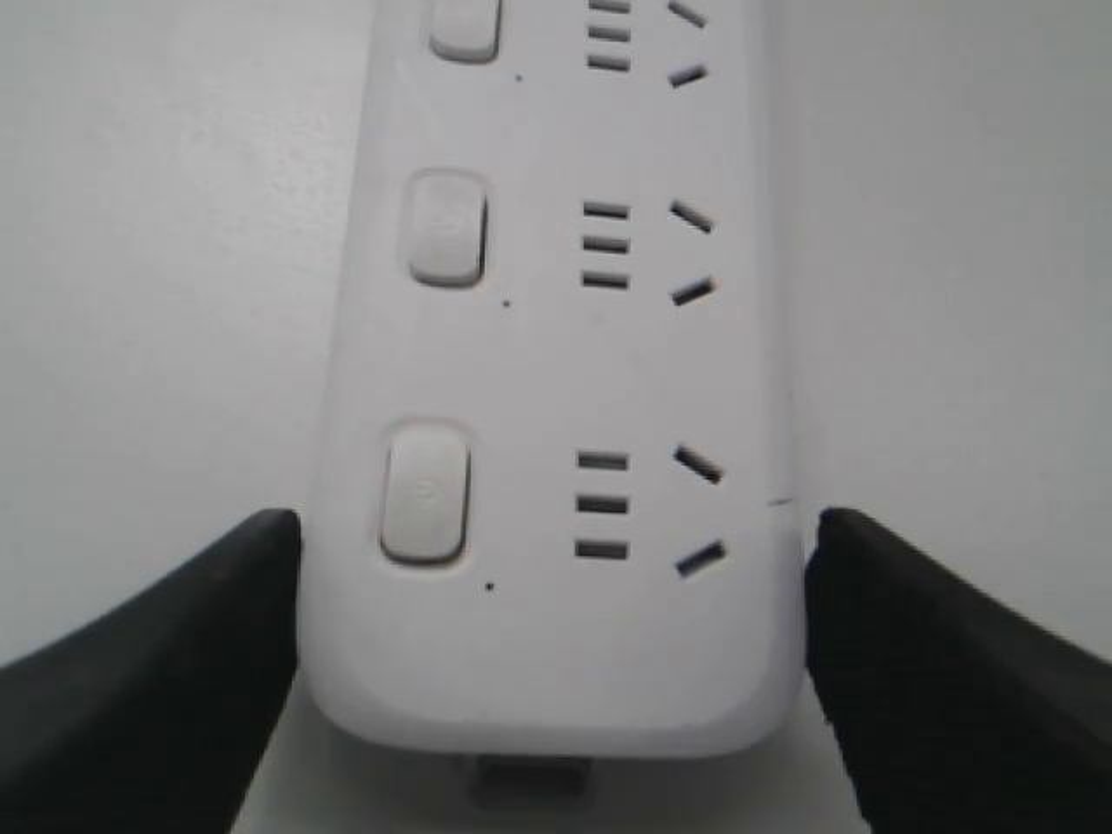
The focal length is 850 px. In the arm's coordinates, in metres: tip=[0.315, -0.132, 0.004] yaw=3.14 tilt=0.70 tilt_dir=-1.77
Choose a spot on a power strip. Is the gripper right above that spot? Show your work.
Power strip: pixel (553, 569)
Where the gripper would land: (564, 606)
Offset right in the picture ≈ -0.003 m
Offset up in the picture ≈ 0.004 m
Picture right, in the arm's axes = (cos(yaw), sin(yaw)) = (cos(3.14), sin(3.14)) = (-1.000, 0.002)
Picture up, in the arm's axes = (-sin(yaw), cos(yaw)) = (-0.002, -1.000)
Move = offset right × picture right + offset up × picture up = -0.003 × (-1.000, 0.002) + 0.004 × (-0.002, -1.000) = (0.003, -0.004) m
Goal = tip + move = (0.315, -0.132) + (0.003, -0.004) = (0.318, -0.136) m
Distance to move = √(0.003² + (-0.004)²) = 0.005 m
Lined up (within 0.02 m)? 0.005 < 0.02, so yes
